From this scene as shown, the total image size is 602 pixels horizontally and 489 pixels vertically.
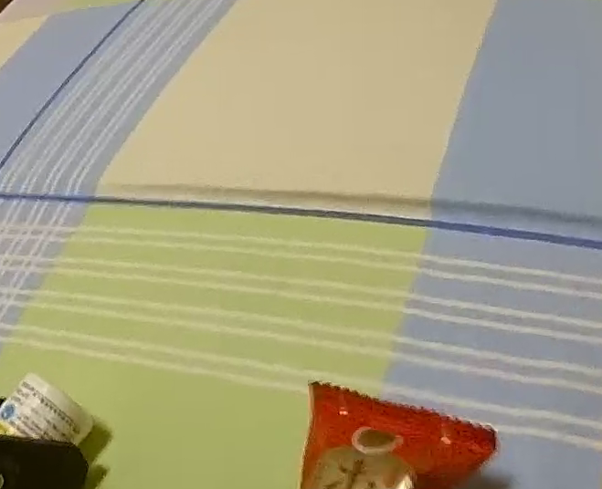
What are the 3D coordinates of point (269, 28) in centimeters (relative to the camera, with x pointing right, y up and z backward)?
(-1.7, 11.3, -34.4)

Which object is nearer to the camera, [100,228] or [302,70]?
[100,228]

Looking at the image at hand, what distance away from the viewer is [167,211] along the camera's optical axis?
0.879 feet

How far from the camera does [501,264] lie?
0.215m

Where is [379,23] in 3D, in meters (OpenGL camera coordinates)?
(0.037, 0.111, -0.326)

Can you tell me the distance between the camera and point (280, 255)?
238 millimetres

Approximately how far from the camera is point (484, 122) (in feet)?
0.859

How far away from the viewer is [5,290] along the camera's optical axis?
0.261 metres

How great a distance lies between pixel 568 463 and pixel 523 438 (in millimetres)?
14

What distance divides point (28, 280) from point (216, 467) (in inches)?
4.88

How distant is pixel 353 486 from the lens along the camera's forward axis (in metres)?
0.130

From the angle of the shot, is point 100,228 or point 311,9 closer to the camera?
point 100,228

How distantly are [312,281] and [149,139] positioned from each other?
12.0 centimetres

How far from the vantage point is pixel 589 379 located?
0.594ft

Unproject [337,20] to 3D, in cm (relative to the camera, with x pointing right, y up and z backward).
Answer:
(1.7, 11.5, -33.5)

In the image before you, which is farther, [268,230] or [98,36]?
[98,36]

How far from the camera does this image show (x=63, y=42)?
395mm

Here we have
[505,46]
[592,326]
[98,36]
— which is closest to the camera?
[592,326]

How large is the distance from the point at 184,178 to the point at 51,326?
8.0 cm

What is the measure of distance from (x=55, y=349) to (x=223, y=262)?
0.068 meters

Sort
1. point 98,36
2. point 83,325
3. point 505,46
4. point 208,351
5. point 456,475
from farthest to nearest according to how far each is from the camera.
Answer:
point 98,36, point 505,46, point 83,325, point 208,351, point 456,475

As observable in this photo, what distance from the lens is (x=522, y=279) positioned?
209 millimetres

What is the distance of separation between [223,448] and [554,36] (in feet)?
0.773
